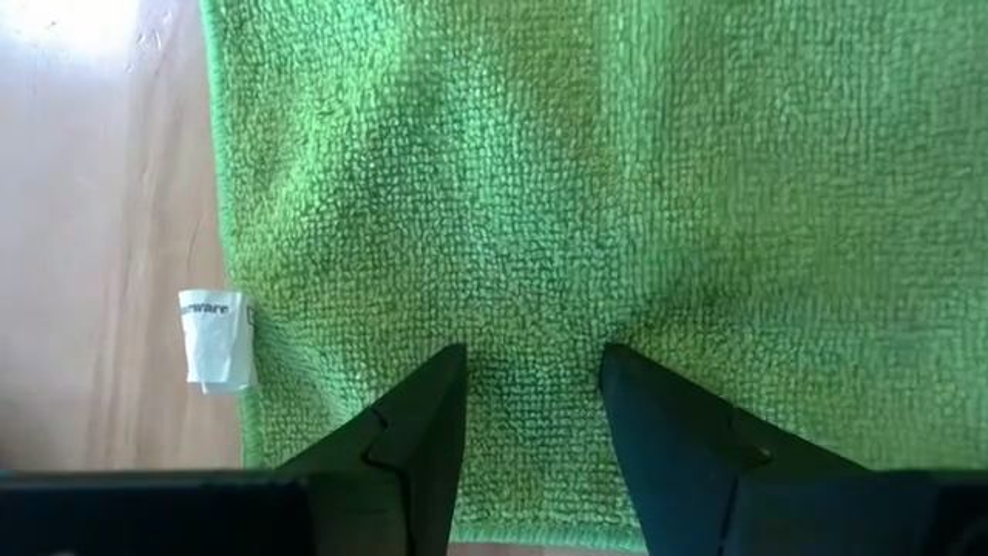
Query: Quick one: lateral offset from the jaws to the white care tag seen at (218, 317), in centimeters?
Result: Left by 7.3 cm
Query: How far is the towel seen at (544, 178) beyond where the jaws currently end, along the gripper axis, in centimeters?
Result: 0.8 cm
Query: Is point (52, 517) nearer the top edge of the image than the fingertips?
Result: No
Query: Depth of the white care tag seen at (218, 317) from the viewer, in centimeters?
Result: 11.3 cm
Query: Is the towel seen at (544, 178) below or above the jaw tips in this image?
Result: Above
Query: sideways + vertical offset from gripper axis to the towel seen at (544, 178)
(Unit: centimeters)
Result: Left by 0.1 cm, up by 4.0 cm
